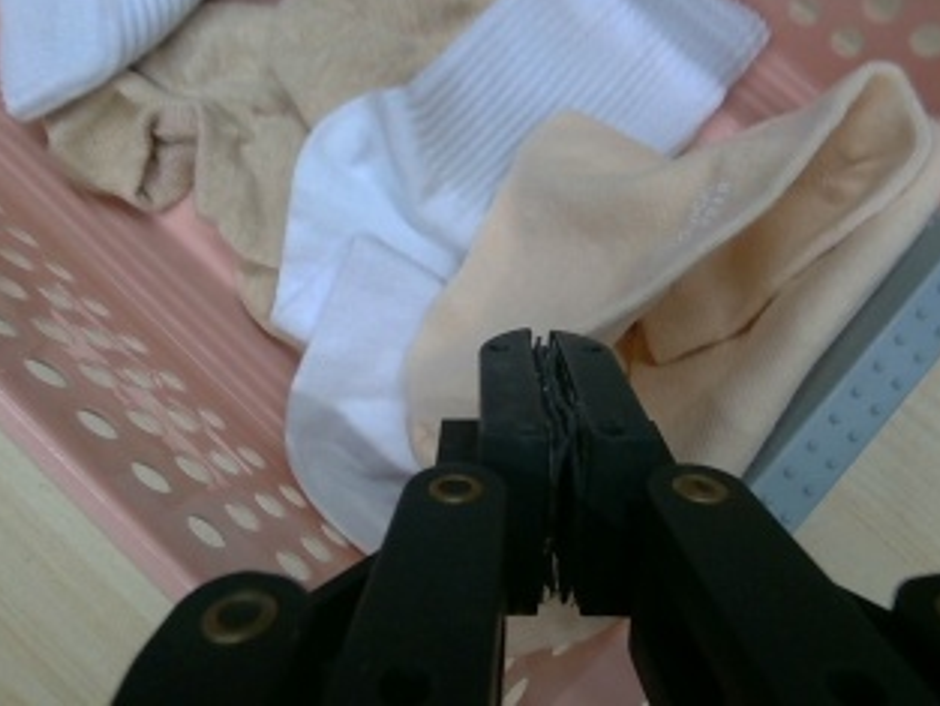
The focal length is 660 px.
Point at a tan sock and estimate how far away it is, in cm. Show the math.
Location: (605, 235)
Endpoints: (424, 323), (904, 244)
Span in the image = sqrt((904 - 424)^2 + (323 - 244)^2) = 486 px
True span: about 10.9 cm
Distance from the camera = focal length * true span / span in the image = 660 * 10.9 / 486 = 14.8 cm
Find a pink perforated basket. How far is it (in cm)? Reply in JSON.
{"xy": [61, 295], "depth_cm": 16.4}
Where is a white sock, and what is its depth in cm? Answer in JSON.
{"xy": [79, 31], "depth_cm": 18.8}
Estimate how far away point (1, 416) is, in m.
0.112
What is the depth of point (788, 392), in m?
0.113
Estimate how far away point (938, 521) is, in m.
0.187
